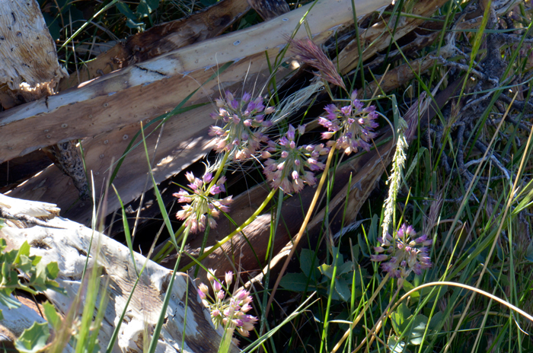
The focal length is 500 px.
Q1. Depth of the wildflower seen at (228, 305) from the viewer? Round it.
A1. 10in.

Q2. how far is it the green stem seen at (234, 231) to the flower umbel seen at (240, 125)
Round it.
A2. 2in.

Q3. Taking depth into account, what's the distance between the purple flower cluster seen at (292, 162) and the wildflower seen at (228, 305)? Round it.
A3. 3in.

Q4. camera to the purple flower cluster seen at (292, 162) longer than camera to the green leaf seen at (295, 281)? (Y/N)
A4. N.

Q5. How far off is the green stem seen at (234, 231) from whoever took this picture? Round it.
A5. 11in.

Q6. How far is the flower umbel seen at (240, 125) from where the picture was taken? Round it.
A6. 10in.

